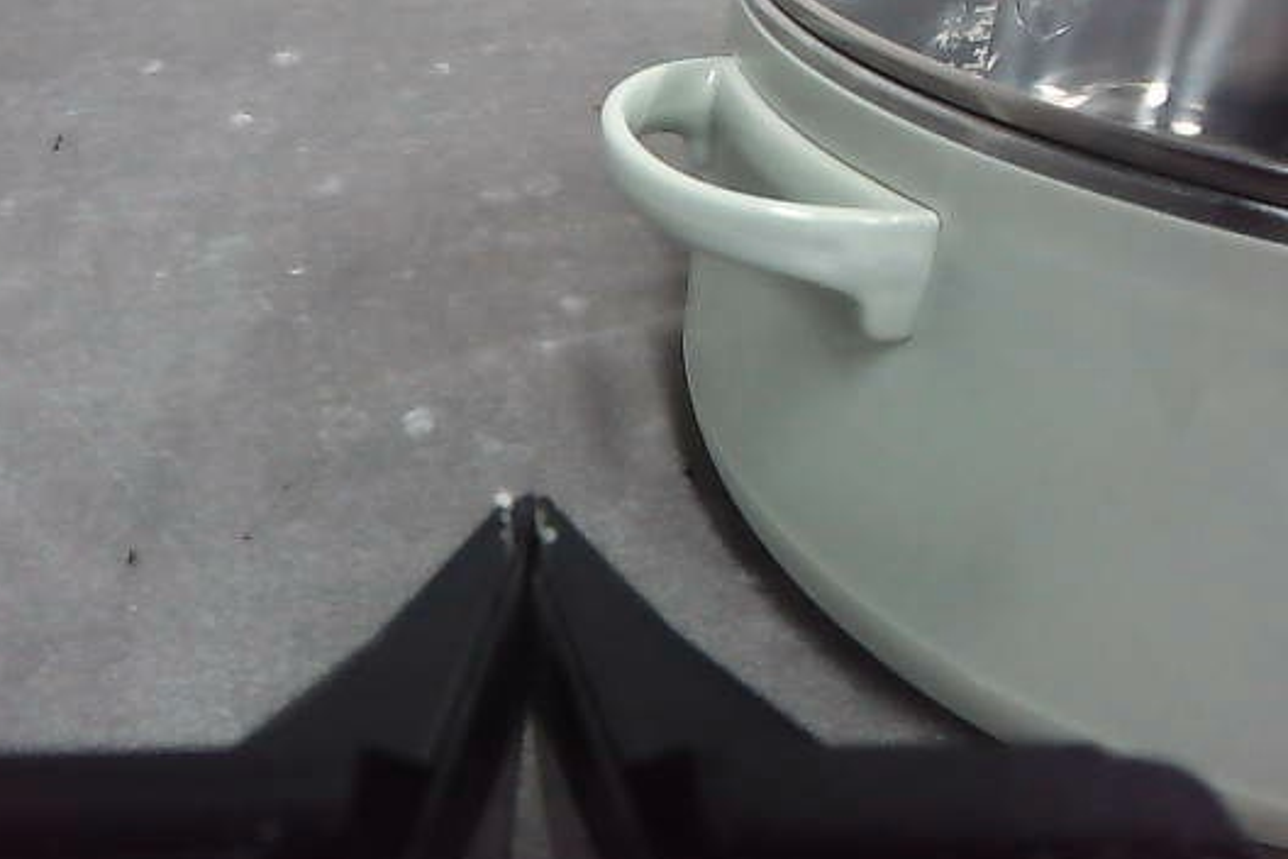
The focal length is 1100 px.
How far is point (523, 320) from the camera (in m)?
0.360
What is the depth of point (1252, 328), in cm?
14.9
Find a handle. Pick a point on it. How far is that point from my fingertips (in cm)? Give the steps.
Where the fingertips would meet: pixel (525, 535), depth ≈ 13.3 cm
Handle: pixel (862, 242), depth ≈ 17.8 cm
Ahead = object depth - fingertip depth = 17.8 - 13.3 = 4.5 cm
Right of the fingertips ≈ 5.4 cm
Down from the fingertips ≈ -3.8 cm
Total distance = √(ahead² + right² + down²) = √(4.5² + 5.4² + (-3.8)²) = 8.0 cm
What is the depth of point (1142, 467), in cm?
16.8
